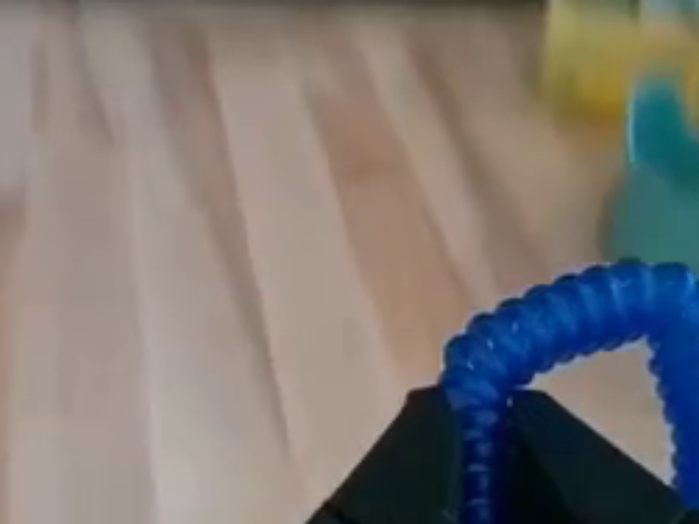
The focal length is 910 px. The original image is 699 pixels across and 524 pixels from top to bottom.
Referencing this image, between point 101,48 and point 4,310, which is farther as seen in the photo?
point 101,48

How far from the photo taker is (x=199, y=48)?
1.680 feet

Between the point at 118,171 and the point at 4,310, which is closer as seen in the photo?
the point at 4,310

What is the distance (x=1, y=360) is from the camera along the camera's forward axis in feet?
1.085

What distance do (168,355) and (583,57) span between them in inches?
11.10

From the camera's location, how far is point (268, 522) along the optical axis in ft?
0.960

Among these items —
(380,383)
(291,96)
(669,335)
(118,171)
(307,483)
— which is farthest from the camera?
(291,96)

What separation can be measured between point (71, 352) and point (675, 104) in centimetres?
29.5

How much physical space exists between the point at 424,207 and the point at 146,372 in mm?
158

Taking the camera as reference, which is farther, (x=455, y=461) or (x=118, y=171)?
(x=118, y=171)

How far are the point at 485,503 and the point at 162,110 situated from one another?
39.4cm

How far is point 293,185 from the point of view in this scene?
428 millimetres

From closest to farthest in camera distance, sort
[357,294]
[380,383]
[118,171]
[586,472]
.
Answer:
[586,472] → [380,383] → [357,294] → [118,171]

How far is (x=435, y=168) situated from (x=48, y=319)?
0.201 metres

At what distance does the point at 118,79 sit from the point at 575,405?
0.938 ft

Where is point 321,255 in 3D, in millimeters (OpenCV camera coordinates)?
(-11, -3, 394)

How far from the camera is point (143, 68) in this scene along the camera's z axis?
0.490m

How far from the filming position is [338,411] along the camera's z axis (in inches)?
12.98

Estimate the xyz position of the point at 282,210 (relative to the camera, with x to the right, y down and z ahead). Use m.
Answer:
(-0.029, -0.023, 0.414)

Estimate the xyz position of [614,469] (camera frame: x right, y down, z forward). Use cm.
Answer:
(2.4, 1.9, 8.0)

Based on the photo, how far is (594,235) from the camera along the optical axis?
16.84 inches

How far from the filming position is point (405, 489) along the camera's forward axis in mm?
77

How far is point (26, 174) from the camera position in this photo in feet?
1.347
